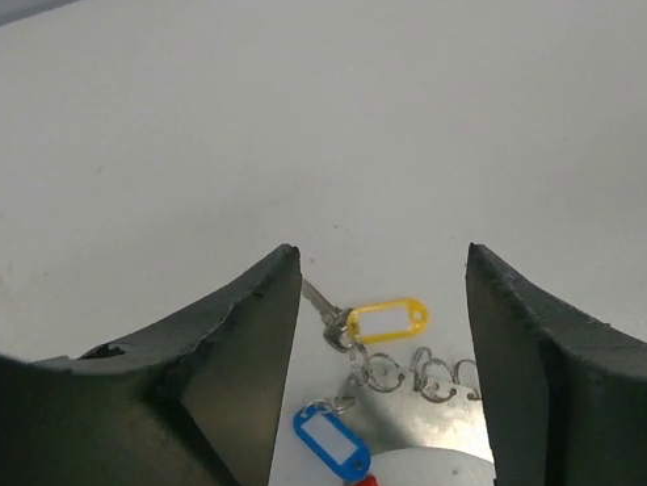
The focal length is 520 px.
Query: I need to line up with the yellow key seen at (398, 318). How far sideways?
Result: Close to 0.7 centimetres to the right.
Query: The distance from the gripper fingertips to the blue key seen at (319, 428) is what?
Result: About 17.3 centimetres straight-line.
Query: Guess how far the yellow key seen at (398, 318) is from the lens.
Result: About 30.9 centimetres.
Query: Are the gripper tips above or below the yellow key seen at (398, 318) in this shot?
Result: In the shot, the gripper tips are above the yellow key seen at (398, 318).
